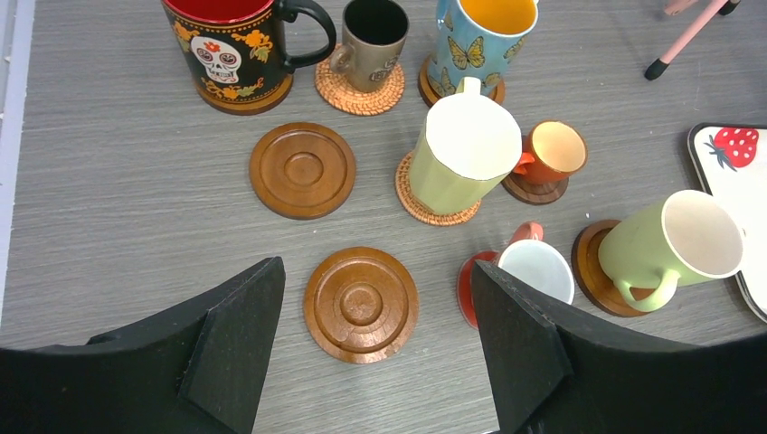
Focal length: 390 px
<question>As seen from the camera, a string stretched from the gripper to the pale green mug at (672, 264) would run in which direction, right or left?</question>
<answer>right</answer>
<question>If the arm adds an item to the right end of the row formed by the dark mug at (230, 31) and the pale green mug at (672, 264), which one does it go next to, the dark mug at (230, 31) or the pale green mug at (672, 264)?</question>
<answer>the pale green mug</answer>
